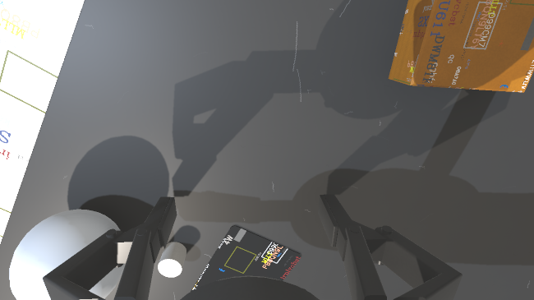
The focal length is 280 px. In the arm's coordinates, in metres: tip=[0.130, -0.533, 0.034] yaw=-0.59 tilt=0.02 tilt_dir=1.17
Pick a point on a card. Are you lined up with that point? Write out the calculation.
Card: pixel (248, 258)
Going straight down, the gripper lands at: (246, 197)
Gap right in the picture ≈ 0.000 m
Gap up in the picture ≈ -0.049 m
Picture right, in the arm's axes = (cos(yaw), sin(yaw)) = (cos(-0.59), sin(-0.59)) = (0.831, -0.556)
Picture up, in the arm's axes = (-sin(yaw), cos(yaw)) = (0.556, 0.831)
Move = gap right × picture right + gap up × picture up = 0.000 × (0.831, -0.556) + (-0.049) × (0.556, 0.831) = (-0.027, -0.041) m
Goal = tip + move = (0.130, -0.533) + (-0.027, -0.041) = (0.103, -0.574) m
Distance to move = √((-0.027)² + (-0.041)²) = 0.049 m
Lined up (within 0.02 m)? 0.049 ≥ 0.02, so no
